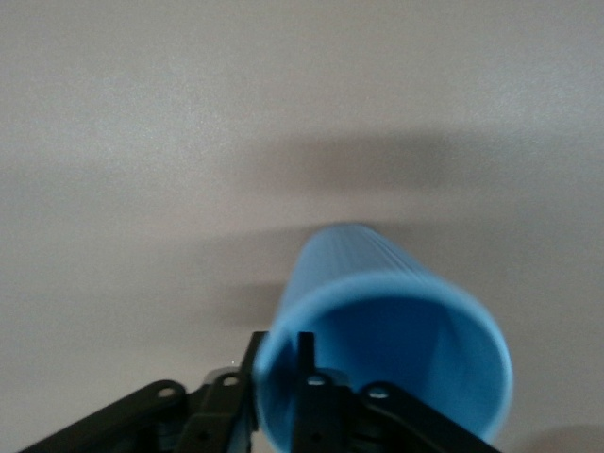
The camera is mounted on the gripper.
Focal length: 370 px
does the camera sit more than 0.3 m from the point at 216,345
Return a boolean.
False

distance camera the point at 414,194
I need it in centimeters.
About 20.3 cm

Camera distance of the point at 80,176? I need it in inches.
About 7.7 in

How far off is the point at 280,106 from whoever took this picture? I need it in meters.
About 0.190 m

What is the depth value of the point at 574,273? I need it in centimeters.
About 21.6 cm

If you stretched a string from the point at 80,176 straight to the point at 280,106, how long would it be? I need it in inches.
About 4.5 in

